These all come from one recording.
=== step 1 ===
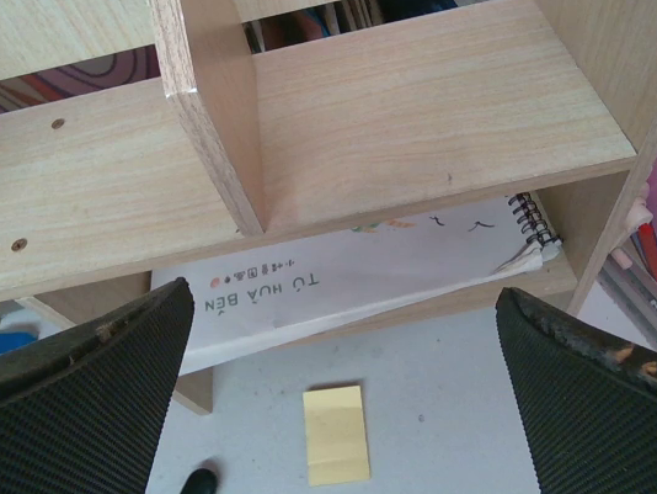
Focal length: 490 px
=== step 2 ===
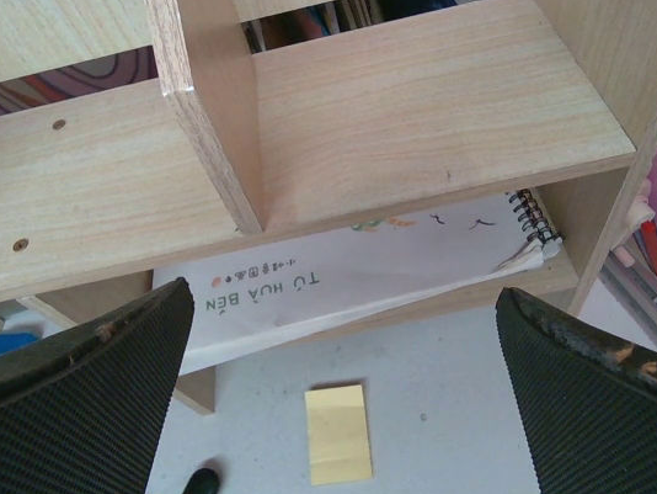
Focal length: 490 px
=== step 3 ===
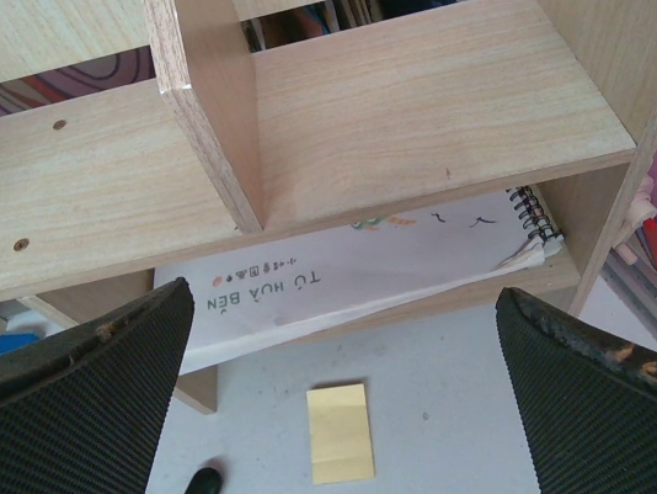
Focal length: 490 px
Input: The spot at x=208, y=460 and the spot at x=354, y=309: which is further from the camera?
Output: the spot at x=208, y=460
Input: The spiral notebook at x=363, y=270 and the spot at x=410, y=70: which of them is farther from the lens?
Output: the spiral notebook at x=363, y=270
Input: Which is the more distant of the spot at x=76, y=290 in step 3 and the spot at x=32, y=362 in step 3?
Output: the spot at x=76, y=290 in step 3
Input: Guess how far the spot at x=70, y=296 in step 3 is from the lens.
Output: 28.4 cm
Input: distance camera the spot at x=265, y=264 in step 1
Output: 36.5 cm
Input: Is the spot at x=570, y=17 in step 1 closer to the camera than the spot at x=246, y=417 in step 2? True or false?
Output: true
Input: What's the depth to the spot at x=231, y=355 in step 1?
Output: 34.1 cm
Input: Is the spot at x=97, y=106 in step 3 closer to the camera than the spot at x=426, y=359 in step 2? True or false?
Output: true
